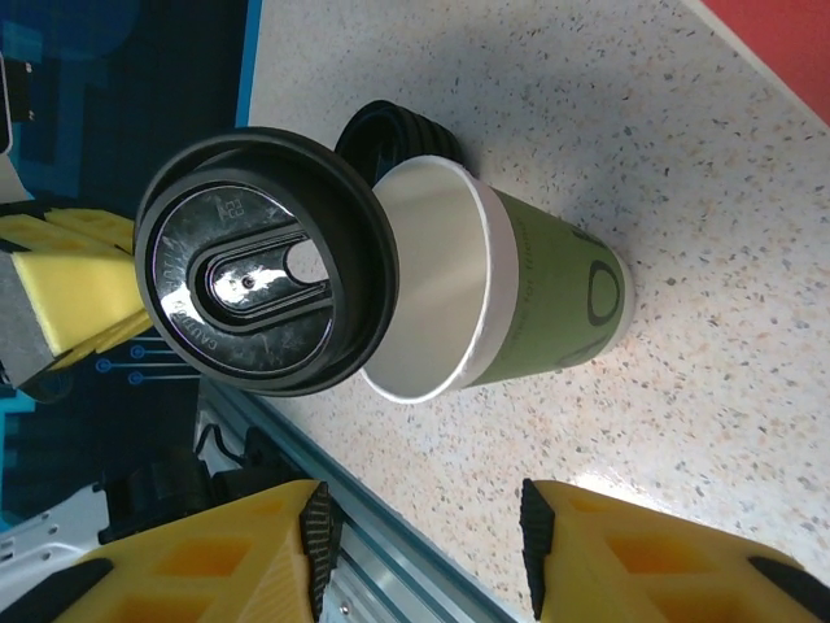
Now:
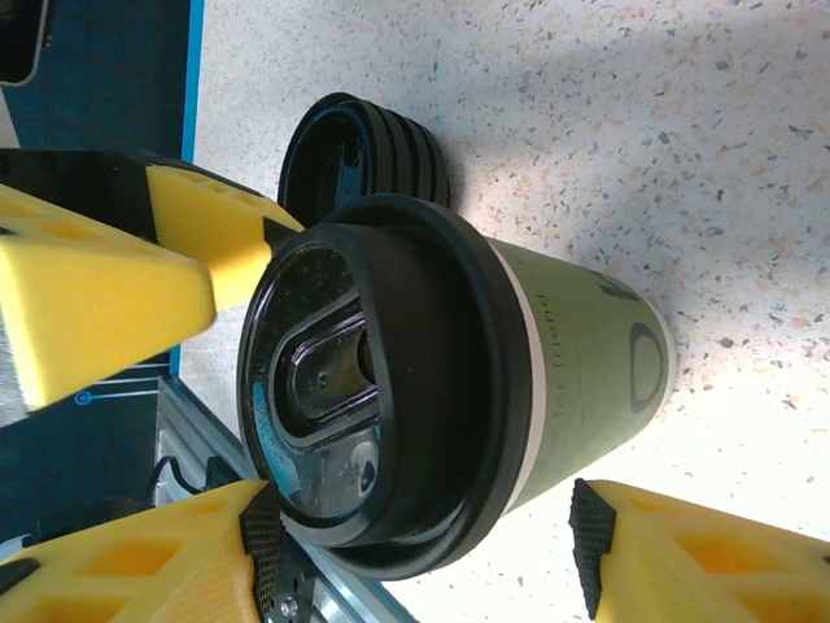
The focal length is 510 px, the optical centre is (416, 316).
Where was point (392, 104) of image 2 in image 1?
[421, 112]
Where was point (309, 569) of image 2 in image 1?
[338, 514]
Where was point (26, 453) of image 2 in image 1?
[85, 424]
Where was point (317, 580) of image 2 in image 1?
[344, 523]
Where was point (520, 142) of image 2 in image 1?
[522, 138]
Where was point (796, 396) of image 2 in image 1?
[718, 316]
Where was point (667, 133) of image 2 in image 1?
[630, 127]
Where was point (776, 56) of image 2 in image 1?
[703, 69]
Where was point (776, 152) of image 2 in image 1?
[704, 138]
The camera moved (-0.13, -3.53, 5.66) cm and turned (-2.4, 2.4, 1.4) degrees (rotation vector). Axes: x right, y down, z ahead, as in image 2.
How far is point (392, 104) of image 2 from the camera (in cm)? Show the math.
Match in image 1: (421, 112)
Lens distortion: small
With the camera's turn undone = (421, 112) rotated by (2.4, -2.4, -1.4) degrees = (394, 87)
Shift in y = 87 - 104 = -17 px
Pixels from centre = 87 - 316 = -229 px
Depth = (focal length * move down - pixels from centre * move ahead) / shift = (510 * (-3.53) - (-229) * 5.66) / (-17) = (-1800.3 - (-1296.14)) / (-17) = -504.16 / (-17) = 29.7 cm
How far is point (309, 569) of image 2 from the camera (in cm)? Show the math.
Match in image 1: (338, 514)
Lens distortion: small
With the camera's turn undone = (338, 514) rotated by (2.4, -2.4, -1.4) degrees = (322, 493)
Shift in y = 493 - 569 = -76 px
Pixels from centre = 493 - 316 = 177 px
Depth = (focal length * move down - pixels from centre * move ahead) / shift = (510 * (-3.53) - 177 * 5.66) / (-76) = (-1800.3 - 1001.82) / (-76) = -2802.12 / (-76) = 36.9 cm
